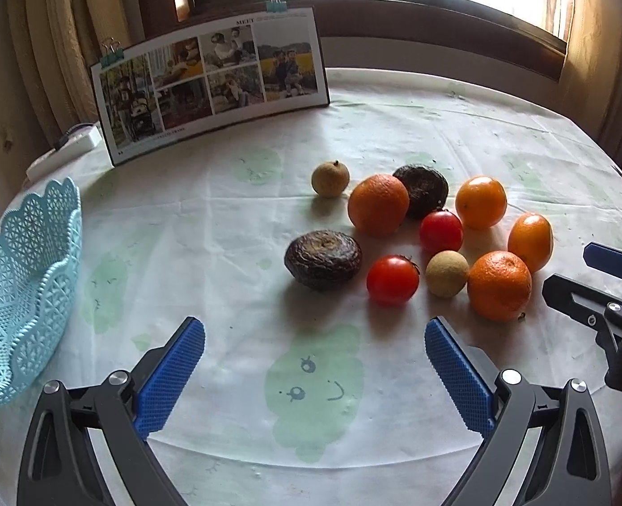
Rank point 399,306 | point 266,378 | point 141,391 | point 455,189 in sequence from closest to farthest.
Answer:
point 141,391, point 266,378, point 399,306, point 455,189

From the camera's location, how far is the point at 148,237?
18.5 centimetres

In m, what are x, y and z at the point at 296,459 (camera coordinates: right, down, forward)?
(-0.006, 0.090, 0.095)

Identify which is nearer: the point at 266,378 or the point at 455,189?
the point at 266,378

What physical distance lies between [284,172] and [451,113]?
0.853 ft

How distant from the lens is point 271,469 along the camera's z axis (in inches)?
3.61

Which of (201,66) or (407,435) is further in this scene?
(201,66)

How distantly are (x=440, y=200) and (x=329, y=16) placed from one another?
2.064 ft

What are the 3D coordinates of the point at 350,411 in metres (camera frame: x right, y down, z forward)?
(0.018, 0.071, 0.108)

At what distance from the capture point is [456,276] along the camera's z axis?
0.130m

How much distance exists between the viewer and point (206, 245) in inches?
6.94

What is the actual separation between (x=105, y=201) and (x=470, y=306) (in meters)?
0.327

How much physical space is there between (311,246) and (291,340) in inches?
1.94

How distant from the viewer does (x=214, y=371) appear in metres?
0.122

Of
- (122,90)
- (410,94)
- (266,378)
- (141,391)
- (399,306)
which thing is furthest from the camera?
(410,94)

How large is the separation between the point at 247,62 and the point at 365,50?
1.467 feet

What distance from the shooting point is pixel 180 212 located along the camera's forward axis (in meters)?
0.200

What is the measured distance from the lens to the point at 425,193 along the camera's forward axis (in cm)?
17.0

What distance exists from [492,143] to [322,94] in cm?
22.2

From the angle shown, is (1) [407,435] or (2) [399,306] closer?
(1) [407,435]

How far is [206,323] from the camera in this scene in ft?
0.458

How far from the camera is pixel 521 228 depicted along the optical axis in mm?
136

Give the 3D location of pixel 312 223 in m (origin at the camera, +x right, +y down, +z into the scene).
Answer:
(0.001, -0.020, 0.184)
